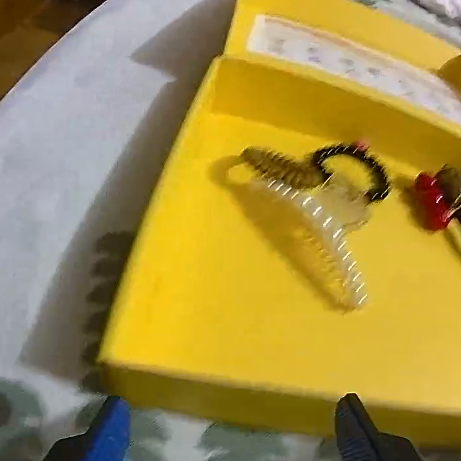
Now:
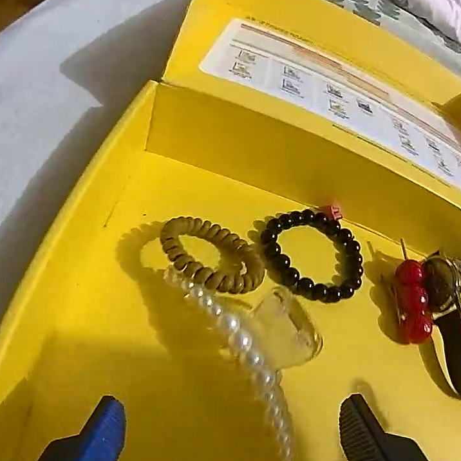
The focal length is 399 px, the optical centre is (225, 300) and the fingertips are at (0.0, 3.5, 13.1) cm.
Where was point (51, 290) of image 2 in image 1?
[172, 196]
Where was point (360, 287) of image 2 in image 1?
[389, 194]
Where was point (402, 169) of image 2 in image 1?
[412, 111]
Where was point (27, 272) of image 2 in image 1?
[158, 182]
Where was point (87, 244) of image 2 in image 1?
[188, 168]
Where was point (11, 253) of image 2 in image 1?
[128, 178]
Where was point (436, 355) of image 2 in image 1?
[456, 243]
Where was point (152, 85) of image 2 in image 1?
[218, 60]
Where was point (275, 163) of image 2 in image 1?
[312, 113]
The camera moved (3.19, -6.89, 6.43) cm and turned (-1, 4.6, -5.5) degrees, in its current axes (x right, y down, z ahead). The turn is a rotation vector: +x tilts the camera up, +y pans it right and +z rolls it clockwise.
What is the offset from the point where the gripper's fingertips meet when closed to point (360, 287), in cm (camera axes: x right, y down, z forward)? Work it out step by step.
Match in image 1: (389, 194)
Lens distortion: too large to triangulate
Depth: about 23.0 cm
Right of the camera: about 8.1 cm
Down from the camera: about -0.8 cm
From the fingertips = (right, down, depth) - fingertips = (8.1, -0.8, 23.0) - (0.0, 3.5, 13.1) = (8.1, -4.3, 9.9) cm
Would the fingertips close on that exact spot? no
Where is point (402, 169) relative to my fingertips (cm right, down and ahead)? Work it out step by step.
Match in image 1: (412, 111)
Lens distortion: too large to triangulate
Depth: about 23.1 cm
Right of the camera: about 11.5 cm
Down from the camera: about -8.5 cm
From the fingertips = (right, down, depth) - fingertips = (11.5, -8.5, 23.1) - (0.0, 3.5, 13.1) = (11.5, -12.0, 10.0) cm
Would the fingertips close on that exact spot? no
